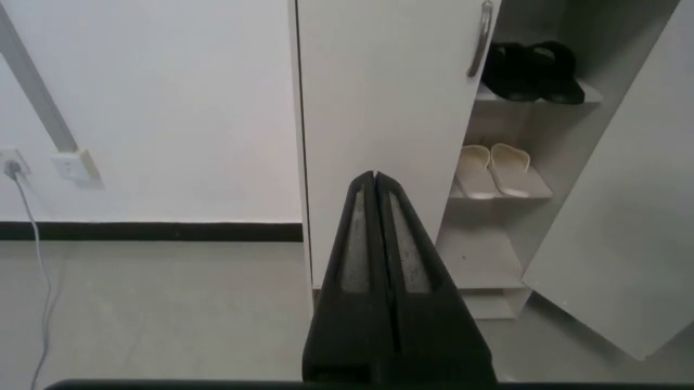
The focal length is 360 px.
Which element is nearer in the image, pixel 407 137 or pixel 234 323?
pixel 407 137

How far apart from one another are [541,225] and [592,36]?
0.385m

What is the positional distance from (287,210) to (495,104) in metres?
0.612

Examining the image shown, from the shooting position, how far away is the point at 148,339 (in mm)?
878

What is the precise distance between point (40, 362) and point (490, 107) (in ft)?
4.014

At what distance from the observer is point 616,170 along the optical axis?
605 millimetres

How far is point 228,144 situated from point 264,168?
107 millimetres

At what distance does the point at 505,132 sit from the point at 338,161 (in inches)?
21.16

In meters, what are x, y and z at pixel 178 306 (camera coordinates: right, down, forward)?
(-0.440, 0.279, 0.940)

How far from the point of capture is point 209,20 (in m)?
0.715

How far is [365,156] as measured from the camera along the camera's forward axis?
0.582m

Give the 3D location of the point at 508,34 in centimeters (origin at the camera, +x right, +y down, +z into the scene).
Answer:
(34.6, -35.3, 75.4)

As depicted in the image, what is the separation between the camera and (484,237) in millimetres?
956

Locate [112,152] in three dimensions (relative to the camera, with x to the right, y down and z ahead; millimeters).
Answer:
(-586, -121, 896)

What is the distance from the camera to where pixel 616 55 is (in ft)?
1.918

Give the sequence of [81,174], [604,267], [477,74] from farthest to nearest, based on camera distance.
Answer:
[81,174] → [604,267] → [477,74]

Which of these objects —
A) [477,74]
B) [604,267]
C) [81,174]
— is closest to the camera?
[477,74]

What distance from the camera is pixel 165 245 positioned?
3.520ft

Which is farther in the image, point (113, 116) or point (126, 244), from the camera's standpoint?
point (126, 244)

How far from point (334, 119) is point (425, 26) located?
0.576ft

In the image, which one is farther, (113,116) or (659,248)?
(113,116)

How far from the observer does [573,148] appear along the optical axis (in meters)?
0.691

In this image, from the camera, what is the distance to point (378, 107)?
52.8cm
